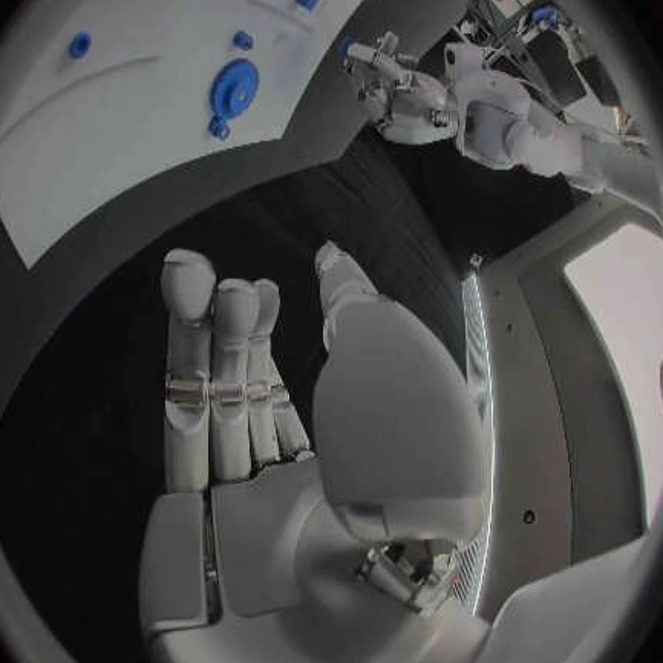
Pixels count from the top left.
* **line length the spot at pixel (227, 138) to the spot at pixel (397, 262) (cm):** 136.8
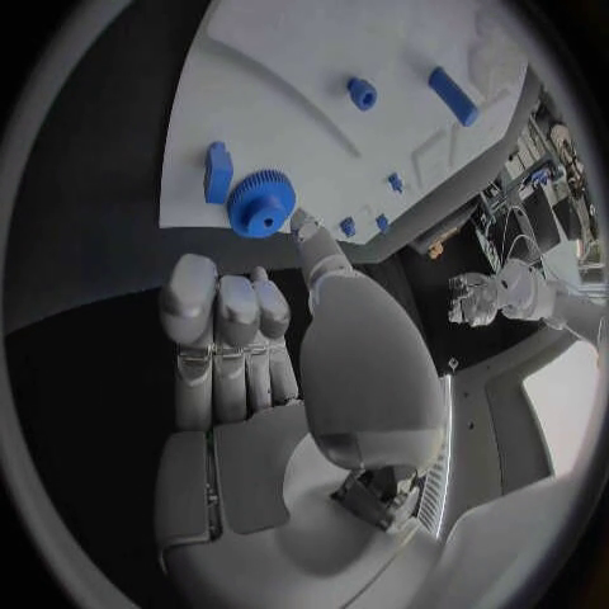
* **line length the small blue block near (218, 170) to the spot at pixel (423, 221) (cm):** 59.3
